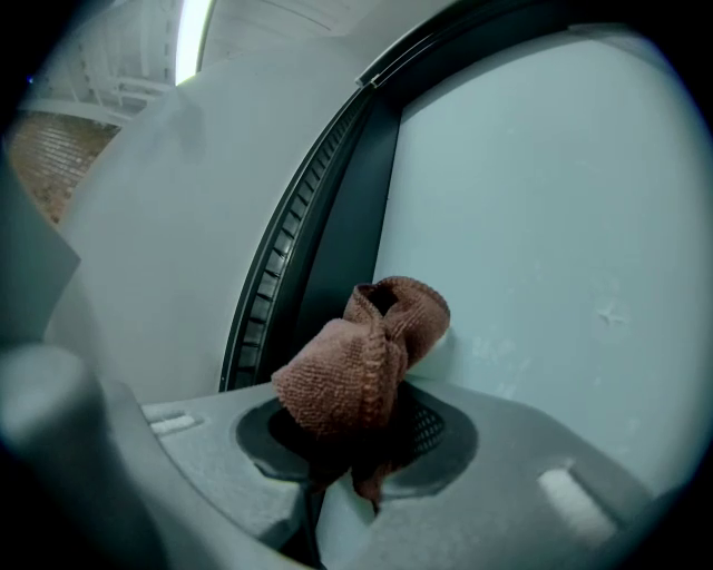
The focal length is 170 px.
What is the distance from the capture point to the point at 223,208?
0.149 metres

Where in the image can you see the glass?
(557, 222)

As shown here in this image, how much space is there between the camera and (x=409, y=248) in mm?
132

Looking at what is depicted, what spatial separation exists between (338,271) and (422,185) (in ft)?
0.380

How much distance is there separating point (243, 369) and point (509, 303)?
0.498ft

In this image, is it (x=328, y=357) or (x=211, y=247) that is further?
(x=211, y=247)

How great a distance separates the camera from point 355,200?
0.500ft

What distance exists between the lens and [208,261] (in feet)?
0.456

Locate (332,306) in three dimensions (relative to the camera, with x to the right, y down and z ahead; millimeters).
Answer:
(-19, 18, 127)

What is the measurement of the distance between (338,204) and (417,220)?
7.0 centimetres

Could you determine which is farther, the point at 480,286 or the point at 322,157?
the point at 322,157

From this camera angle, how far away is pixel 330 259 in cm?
13.0

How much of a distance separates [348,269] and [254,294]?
0.241 ft

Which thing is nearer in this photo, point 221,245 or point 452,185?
point 452,185

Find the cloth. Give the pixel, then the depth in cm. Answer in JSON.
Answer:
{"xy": [362, 357], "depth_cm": 6.1}

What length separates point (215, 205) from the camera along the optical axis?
14.4 centimetres

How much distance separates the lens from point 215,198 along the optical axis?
143 mm

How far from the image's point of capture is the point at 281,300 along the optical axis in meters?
0.104

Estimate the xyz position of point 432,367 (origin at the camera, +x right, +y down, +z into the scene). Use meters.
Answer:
(0.043, 0.049, 0.086)
